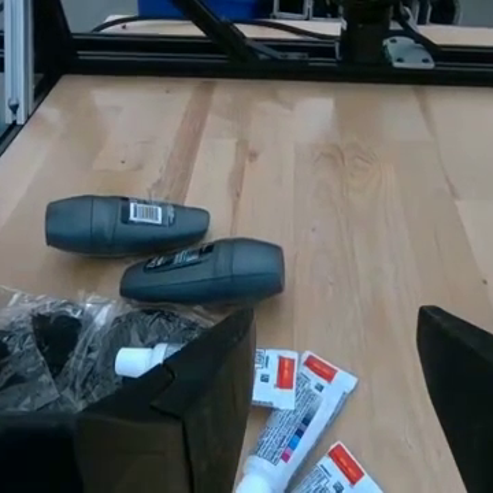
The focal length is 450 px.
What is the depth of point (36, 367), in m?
0.25
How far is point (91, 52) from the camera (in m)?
0.53
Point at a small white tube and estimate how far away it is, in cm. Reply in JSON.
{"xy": [295, 429], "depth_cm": 23.8}
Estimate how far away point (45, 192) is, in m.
0.38
